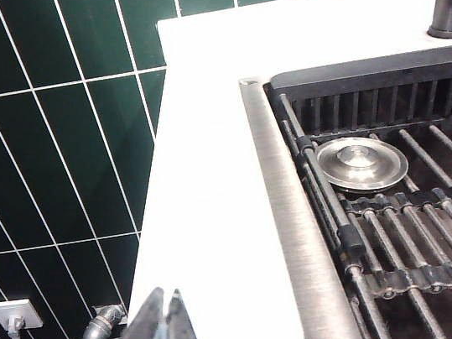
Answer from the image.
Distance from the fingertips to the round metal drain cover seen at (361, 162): 0.30 meters.
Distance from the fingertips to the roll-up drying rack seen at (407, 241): 0.25 meters.
